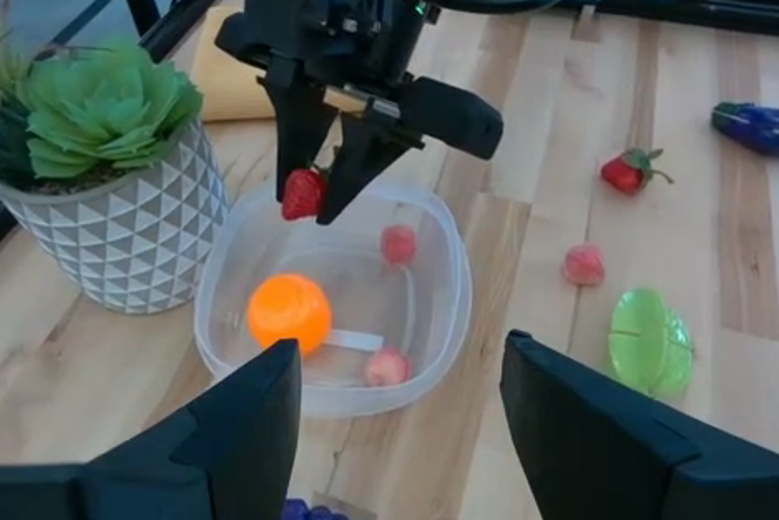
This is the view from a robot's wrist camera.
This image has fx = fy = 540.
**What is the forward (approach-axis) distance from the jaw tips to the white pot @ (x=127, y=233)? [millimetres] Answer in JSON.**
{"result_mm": 212}

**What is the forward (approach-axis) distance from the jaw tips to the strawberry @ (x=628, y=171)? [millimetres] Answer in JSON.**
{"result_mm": 329}

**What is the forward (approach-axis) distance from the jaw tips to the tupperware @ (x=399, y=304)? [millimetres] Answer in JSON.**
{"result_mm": 258}

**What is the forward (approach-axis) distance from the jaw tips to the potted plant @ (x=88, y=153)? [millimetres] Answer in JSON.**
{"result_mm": 192}

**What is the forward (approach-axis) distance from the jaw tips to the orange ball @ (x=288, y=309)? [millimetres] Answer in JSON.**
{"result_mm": 208}

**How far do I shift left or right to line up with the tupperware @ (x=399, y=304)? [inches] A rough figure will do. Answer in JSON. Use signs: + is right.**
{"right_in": 1}

